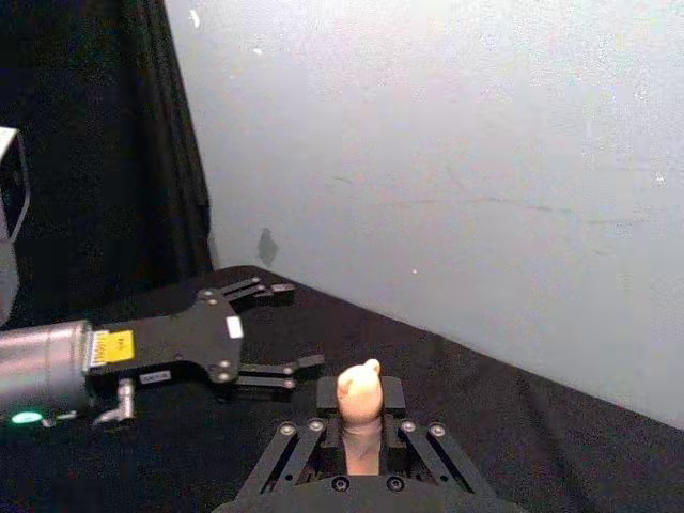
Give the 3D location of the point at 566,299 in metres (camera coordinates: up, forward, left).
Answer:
(-0.041, 0.403, -0.219)

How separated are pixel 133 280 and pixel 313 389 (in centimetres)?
62.1

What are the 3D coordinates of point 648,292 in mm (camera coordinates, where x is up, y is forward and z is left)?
(-30, 352, -261)

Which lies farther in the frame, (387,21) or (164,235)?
(164,235)

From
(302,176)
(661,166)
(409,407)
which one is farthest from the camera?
(302,176)

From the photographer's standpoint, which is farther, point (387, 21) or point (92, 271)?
point (92, 271)

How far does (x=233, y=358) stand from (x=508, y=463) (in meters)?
0.236

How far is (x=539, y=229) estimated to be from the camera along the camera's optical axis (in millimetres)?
405

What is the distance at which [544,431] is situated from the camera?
36.2 centimetres

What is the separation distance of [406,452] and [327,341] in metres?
0.410

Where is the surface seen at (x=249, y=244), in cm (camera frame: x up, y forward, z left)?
(2.4, 81.8, 17.4)

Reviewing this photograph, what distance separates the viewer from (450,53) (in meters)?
0.421

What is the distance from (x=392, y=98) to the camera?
48.7 cm

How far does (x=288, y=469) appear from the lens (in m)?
0.113

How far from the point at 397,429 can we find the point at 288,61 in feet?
1.896

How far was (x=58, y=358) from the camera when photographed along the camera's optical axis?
0.817ft

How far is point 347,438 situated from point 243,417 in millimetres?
303

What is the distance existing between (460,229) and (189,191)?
598mm

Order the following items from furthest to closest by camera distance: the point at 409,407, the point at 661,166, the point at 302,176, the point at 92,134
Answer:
the point at 92,134
the point at 302,176
the point at 409,407
the point at 661,166

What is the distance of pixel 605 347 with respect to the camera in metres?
0.389

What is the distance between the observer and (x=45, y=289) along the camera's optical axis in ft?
2.616

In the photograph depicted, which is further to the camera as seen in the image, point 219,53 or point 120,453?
point 219,53

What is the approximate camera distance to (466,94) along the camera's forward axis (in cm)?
42.1
